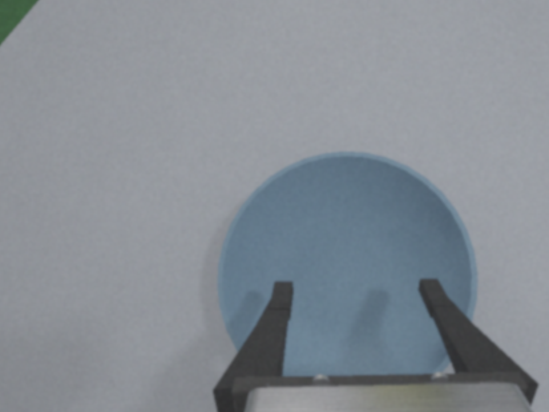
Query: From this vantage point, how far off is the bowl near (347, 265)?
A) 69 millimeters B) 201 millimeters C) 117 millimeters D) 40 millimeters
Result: B)
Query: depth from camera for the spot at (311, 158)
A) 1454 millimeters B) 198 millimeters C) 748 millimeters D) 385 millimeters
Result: B)
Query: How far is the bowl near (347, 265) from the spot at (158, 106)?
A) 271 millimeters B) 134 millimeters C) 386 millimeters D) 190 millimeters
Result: D)
